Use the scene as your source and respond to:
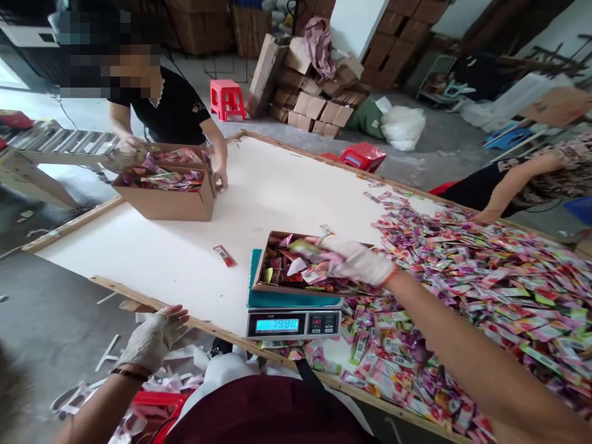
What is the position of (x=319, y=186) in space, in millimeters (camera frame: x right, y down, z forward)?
(126, -260, 1078)

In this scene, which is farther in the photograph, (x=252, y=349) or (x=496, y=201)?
(x=496, y=201)

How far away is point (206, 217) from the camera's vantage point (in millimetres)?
731

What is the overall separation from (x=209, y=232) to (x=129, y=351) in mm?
504

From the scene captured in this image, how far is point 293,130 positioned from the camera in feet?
8.06

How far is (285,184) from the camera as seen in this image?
40.93 inches

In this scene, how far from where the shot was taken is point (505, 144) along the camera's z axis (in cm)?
333.2

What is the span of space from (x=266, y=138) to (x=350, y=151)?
0.82 m

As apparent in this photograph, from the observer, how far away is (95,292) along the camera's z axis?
1070 millimetres

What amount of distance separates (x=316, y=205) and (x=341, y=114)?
6.584 ft

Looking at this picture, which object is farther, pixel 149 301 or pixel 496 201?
pixel 496 201

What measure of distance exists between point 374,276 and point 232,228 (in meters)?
0.61

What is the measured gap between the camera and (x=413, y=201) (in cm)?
114.6

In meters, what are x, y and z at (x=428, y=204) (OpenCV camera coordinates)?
(0.762, -0.137, 1.171)

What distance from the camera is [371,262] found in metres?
0.31

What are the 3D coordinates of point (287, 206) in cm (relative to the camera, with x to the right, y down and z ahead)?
(-4.3, -10.2, 94.7)

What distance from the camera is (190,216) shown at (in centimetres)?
70.3

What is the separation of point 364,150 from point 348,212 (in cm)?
106.5

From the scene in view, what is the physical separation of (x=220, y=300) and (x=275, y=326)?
0.662 ft

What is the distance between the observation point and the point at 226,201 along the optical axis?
844 mm
